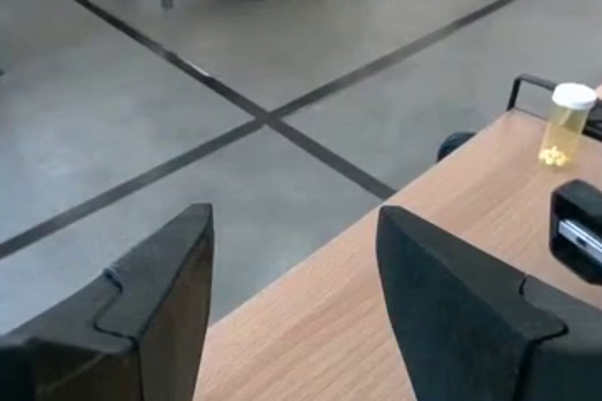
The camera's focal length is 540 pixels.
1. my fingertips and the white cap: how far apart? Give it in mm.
350 millimetres in a straight line.
